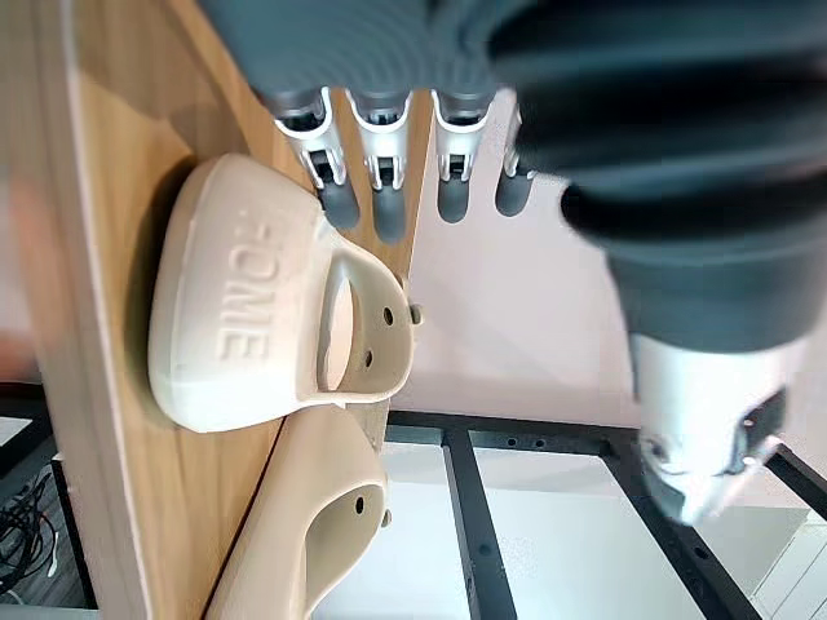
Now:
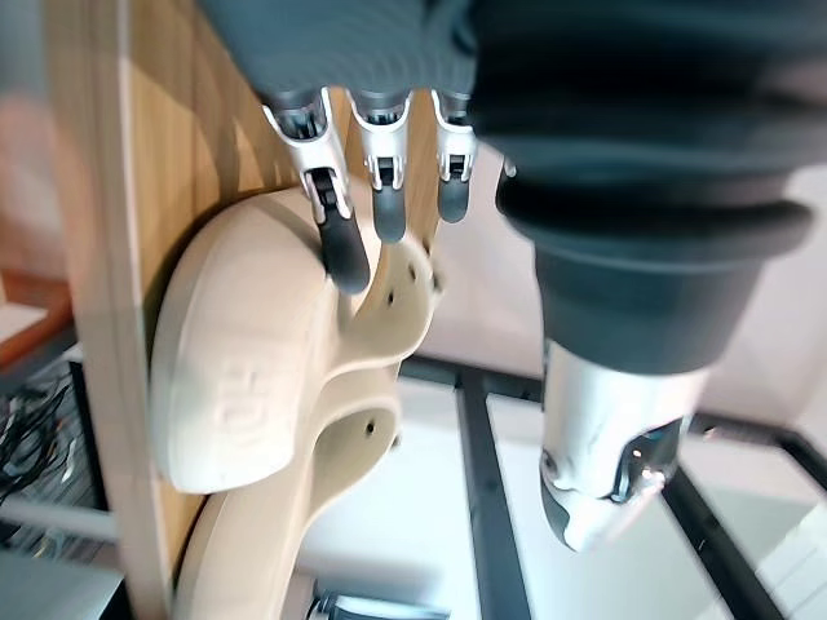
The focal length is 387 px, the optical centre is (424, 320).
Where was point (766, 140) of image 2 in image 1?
moved
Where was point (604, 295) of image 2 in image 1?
moved
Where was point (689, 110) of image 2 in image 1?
on the gripper
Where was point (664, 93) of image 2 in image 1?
on the gripper
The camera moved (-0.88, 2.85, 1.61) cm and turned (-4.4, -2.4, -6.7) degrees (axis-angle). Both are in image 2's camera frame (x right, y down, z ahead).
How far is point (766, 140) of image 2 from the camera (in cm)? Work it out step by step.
In image 1: it moved, so can't triangulate
Estimated depth ≈ 3.4 cm
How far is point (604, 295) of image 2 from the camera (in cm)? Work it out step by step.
In image 1: it moved, so can't triangulate
Estimated depth ≈ 6.4 cm
